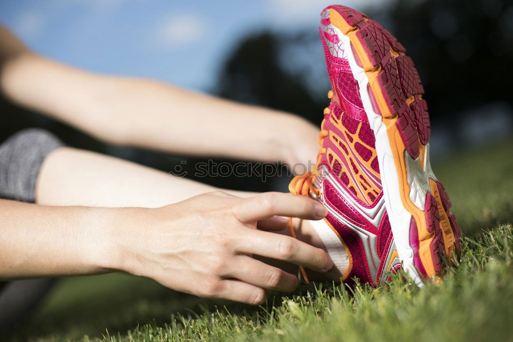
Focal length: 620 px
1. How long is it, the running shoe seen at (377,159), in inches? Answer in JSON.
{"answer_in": 10.1}
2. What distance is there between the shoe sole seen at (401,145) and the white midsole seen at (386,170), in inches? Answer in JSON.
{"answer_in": 1.1}
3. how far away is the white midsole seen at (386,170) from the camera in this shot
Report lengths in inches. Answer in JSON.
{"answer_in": 21.5}
